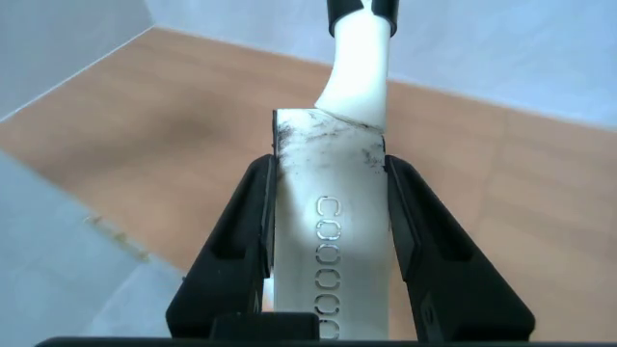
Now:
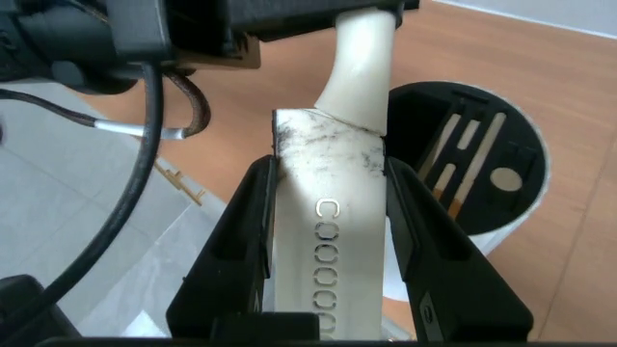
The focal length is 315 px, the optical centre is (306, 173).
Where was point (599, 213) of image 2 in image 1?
[482, 246]
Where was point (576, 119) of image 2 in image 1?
[466, 165]
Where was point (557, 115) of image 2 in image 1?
[451, 162]
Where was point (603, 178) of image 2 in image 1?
[485, 216]
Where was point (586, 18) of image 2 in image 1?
[467, 83]
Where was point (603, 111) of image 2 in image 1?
[485, 158]
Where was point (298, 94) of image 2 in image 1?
[234, 152]
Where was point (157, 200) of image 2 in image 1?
[107, 256]
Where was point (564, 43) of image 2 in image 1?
[456, 101]
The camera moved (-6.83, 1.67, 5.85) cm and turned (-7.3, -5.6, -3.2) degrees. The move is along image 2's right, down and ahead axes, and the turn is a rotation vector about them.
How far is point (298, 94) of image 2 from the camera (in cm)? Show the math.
Same point in image 1: (234, 152)
Lens distortion: small
With the camera's turn undone = (234, 152) rotated by (7.3, 5.6, 3.2) degrees = (267, 109)
Shift in x = 267 - 298 = -31 px
Pixels from centre = 267 - 306 = -39 px
Depth = (focal length × move right - pixels from centre × move ahead) / shift = (315 × (-6.83) - (-39) × 5.85) / (-31) = (-2151.45 - (-228.15)) / (-31) = -1923.3 / (-31) = 62.0 cm
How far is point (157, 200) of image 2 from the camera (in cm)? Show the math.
Same point in image 1: (107, 256)
Lens distortion: small
With the camera's turn undone = (107, 256) rotated by (7.3, 5.6, 3.2) degrees = (149, 202)
Shift in x = 149 - 157 = -8 px, too small to triangulate
Estimated depth ≈ 124.6 cm
